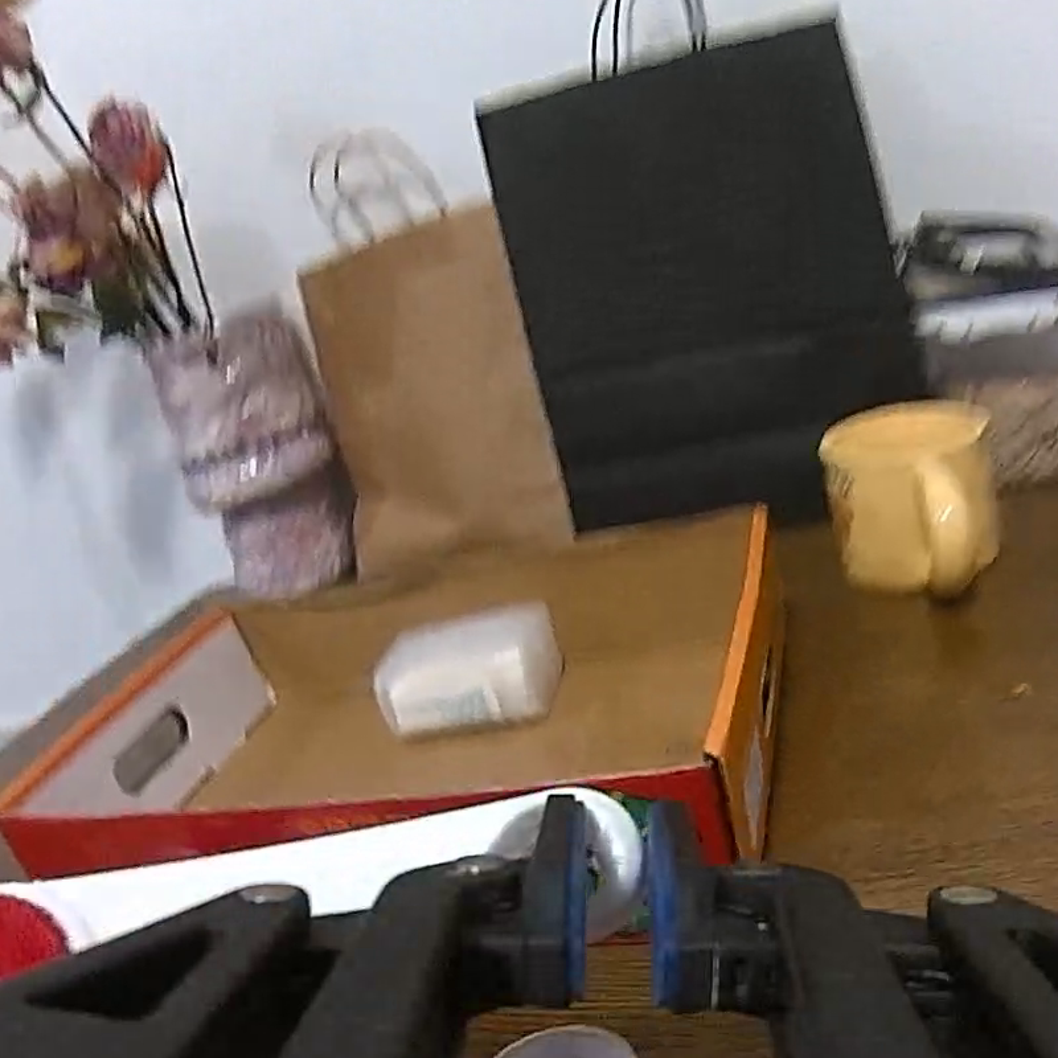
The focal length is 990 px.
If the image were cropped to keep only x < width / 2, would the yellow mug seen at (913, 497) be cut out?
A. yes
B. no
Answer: A. yes
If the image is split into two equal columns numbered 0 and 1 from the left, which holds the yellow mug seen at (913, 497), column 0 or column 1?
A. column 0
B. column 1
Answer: B. column 1
